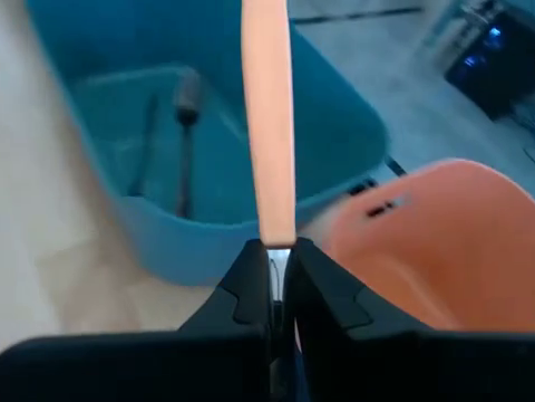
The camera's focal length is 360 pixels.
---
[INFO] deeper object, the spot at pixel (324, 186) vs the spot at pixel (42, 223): spot at pixel (324, 186)
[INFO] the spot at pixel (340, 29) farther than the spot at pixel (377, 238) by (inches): 84.5
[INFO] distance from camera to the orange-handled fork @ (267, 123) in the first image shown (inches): 3.5
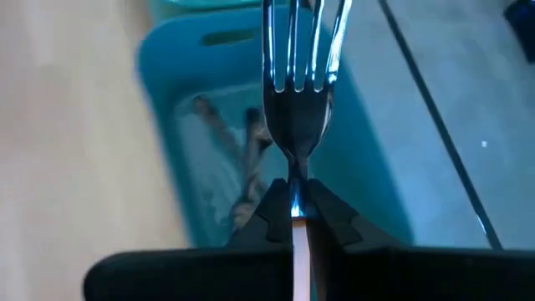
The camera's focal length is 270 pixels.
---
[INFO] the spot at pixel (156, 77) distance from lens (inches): 9.8
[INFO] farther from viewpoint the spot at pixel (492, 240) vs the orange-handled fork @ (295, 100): spot at pixel (492, 240)
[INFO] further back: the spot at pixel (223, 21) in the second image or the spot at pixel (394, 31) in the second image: spot at pixel (394, 31) in the second image
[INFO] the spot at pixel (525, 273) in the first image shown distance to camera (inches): 10.8
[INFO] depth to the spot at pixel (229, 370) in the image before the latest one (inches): 1.4
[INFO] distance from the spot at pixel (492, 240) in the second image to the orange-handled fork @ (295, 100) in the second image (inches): 73.3
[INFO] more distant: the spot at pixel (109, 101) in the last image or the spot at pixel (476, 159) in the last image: spot at pixel (476, 159) in the last image
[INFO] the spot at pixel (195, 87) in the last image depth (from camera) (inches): 12.3
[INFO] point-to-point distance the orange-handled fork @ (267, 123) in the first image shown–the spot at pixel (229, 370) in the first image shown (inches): 2.5
